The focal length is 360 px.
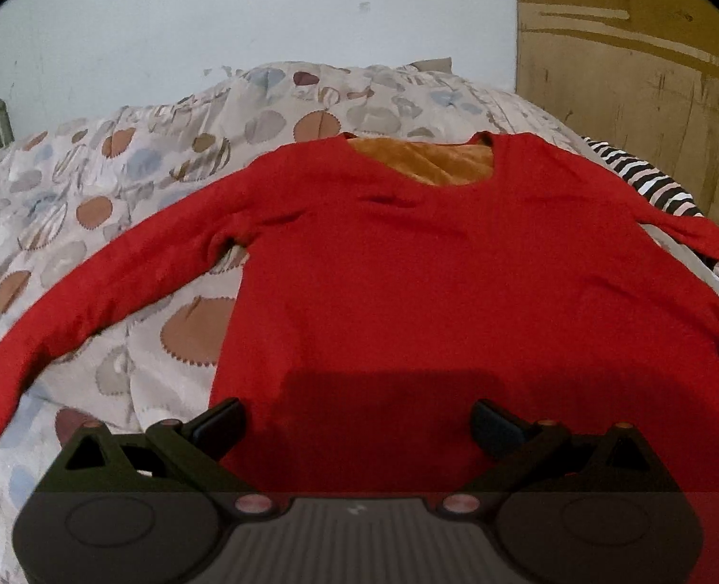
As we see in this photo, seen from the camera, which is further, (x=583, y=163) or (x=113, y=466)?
(x=583, y=163)

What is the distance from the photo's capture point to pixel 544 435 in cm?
8.4

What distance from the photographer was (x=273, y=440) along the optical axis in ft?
0.460

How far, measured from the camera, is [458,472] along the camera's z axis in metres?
0.127

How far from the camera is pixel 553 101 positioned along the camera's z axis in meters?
0.998

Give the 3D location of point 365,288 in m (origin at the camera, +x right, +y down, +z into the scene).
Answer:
(0.003, -0.002, 0.208)

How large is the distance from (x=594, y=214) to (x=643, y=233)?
57 millimetres

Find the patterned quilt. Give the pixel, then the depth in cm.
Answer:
(92, 186), 37.1 cm

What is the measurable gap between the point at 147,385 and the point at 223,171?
29.0cm

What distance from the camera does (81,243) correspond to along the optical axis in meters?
0.307

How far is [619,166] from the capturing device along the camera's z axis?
49.4cm

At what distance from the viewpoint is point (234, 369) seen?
17.2 cm

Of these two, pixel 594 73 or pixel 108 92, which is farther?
pixel 108 92

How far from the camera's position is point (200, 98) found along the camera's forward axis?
0.451 meters

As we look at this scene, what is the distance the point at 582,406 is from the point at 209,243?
0.277m

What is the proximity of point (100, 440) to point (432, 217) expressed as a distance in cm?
25.0

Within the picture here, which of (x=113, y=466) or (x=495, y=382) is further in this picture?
(x=495, y=382)

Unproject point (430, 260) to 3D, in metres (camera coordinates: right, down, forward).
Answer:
(0.046, -0.021, 0.226)
